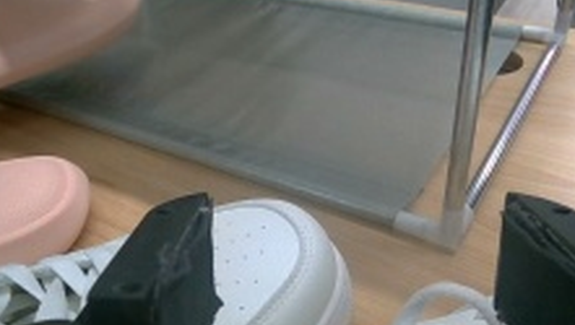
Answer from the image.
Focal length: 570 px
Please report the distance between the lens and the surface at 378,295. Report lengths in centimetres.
~27.0 cm.
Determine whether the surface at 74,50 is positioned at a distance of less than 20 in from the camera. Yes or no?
Yes.
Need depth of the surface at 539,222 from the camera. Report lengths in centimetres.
~8.6 cm.
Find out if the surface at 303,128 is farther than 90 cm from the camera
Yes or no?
No.
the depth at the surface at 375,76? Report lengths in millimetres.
~436 mm.
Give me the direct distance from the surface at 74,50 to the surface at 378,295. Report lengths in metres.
~0.274 m.
